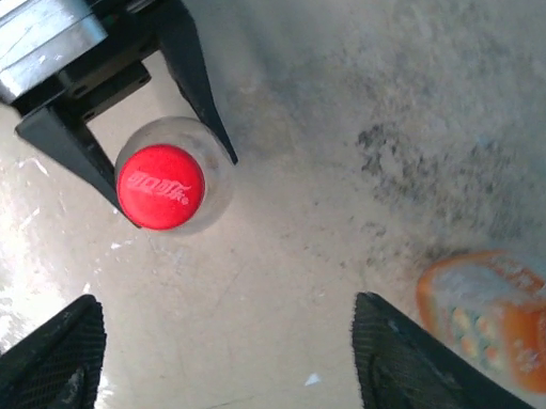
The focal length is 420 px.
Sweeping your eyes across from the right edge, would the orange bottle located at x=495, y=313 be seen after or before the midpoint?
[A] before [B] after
[A]

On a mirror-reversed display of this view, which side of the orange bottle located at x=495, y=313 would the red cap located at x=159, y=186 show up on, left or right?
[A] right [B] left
[A]

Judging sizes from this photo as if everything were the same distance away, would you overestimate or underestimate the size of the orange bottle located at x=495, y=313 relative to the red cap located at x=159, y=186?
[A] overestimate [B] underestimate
[B]

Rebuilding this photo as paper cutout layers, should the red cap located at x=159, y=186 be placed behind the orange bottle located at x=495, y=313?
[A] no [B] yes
[A]

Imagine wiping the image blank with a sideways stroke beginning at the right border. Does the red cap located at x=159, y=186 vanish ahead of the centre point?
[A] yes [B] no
[B]

